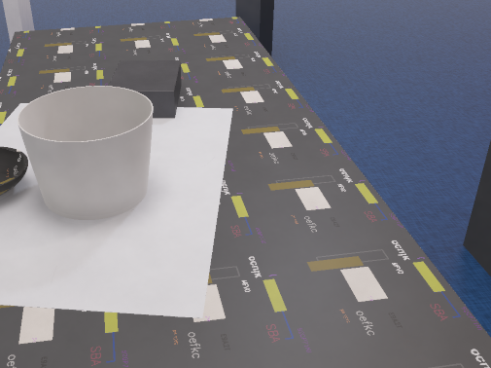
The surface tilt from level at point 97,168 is 83°.
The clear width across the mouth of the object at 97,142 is 15 cm.
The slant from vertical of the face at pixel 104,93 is 5°.
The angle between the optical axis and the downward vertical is 59°.
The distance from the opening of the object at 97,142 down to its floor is 10 cm.
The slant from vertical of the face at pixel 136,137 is 6°.
